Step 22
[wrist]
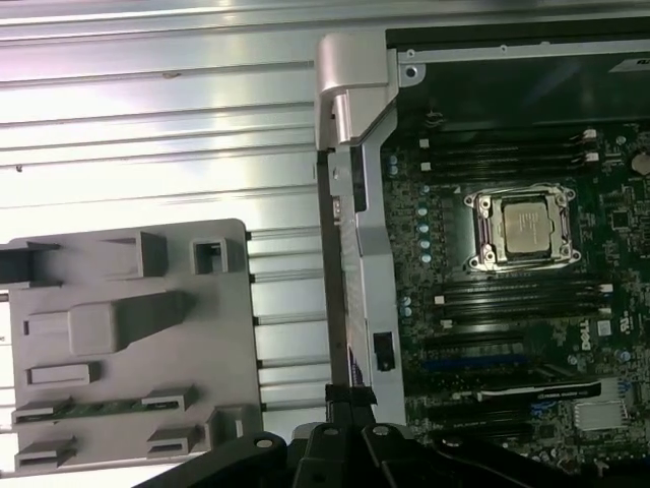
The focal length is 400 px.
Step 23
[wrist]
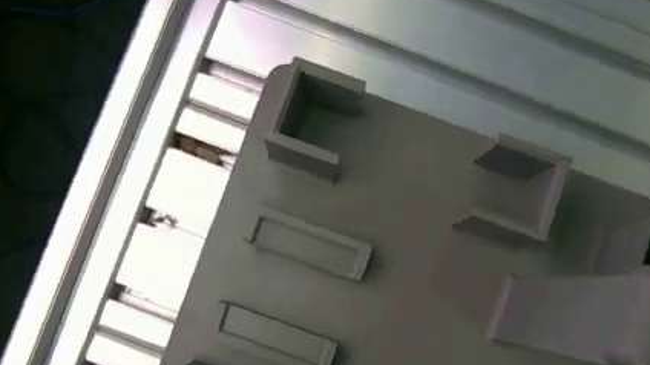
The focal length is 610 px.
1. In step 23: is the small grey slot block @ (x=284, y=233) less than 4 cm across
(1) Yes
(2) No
1
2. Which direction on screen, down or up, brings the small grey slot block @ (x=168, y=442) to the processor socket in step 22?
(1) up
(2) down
1
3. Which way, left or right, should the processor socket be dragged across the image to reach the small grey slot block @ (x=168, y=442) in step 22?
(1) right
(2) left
2
